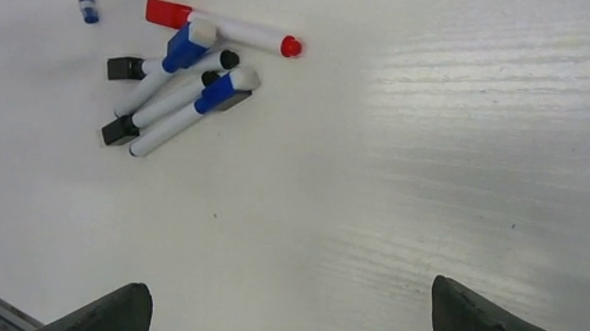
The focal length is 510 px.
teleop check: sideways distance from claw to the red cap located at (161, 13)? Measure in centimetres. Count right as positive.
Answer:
-7.2
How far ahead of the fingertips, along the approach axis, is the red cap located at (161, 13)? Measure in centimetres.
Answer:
18.1
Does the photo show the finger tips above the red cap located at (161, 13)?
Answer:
no
